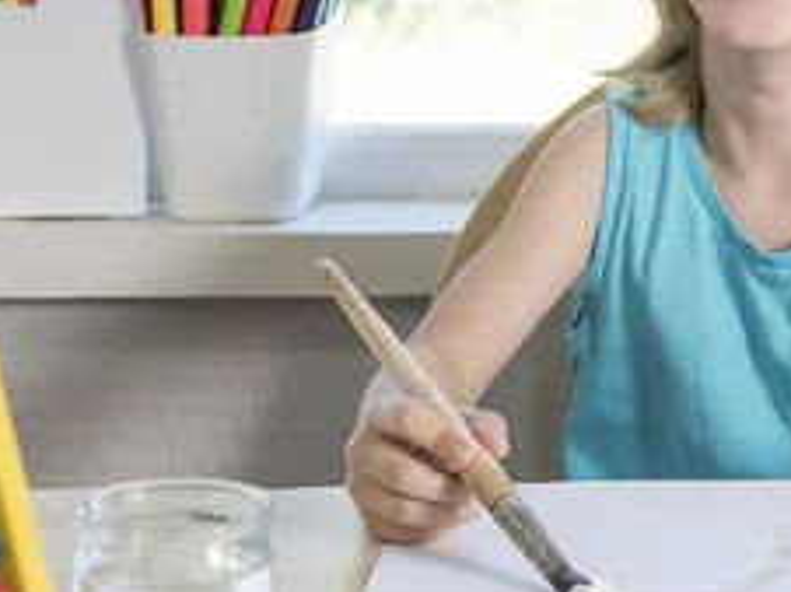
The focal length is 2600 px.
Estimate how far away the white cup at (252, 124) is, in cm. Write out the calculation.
Opposite edges: (146, 108), (330, 108)
Real size: about 13.7 cm
Apparent size = 330 - 146 = 184 px
Depth = focal length * real size / apparent size = 2600 * 13.7 / 184 = 193.6 cm
